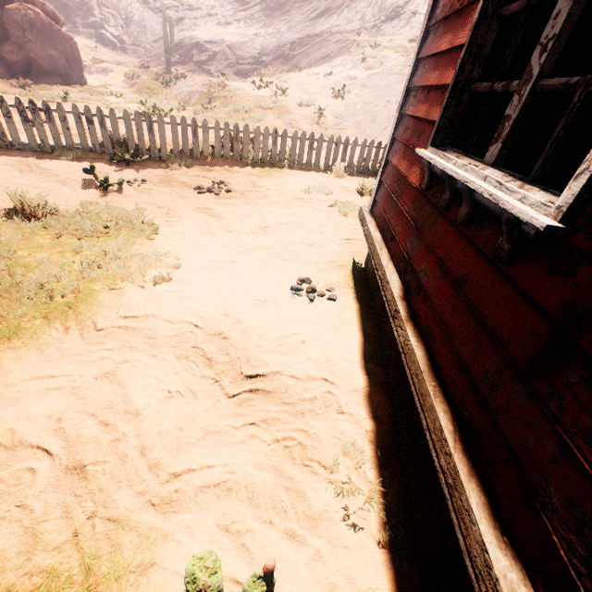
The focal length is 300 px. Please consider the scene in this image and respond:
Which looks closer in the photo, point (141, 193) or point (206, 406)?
point (206, 406)

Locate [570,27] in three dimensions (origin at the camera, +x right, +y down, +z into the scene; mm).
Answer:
(1067, -1045, 1151)

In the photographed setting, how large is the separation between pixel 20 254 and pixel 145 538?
3.52 meters

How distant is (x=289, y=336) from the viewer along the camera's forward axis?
294cm

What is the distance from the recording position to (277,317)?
3193 millimetres

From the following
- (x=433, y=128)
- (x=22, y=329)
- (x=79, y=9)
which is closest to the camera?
(x=433, y=128)

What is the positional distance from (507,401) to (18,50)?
26.1m

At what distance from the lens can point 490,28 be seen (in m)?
1.66

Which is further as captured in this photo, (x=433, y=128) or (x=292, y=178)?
(x=292, y=178)

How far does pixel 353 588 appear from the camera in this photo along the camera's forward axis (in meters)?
1.54

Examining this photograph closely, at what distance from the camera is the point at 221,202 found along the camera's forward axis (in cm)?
585

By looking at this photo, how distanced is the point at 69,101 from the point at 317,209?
12.4 m

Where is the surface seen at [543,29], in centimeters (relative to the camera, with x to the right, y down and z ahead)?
(215, -232, 258)

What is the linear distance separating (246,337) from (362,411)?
1274 millimetres

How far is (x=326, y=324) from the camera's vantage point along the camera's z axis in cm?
301

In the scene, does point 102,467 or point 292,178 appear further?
point 292,178

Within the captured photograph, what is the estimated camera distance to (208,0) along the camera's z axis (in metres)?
42.7

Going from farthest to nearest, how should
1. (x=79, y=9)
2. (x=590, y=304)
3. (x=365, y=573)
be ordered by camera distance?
(x=79, y=9)
(x=365, y=573)
(x=590, y=304)

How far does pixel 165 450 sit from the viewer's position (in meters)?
1.94

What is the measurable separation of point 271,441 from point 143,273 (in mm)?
2420

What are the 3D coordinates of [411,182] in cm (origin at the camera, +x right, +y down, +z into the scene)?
(92, -91, 237)

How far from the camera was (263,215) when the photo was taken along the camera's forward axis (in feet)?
17.3

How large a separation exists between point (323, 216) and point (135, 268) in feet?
10.3
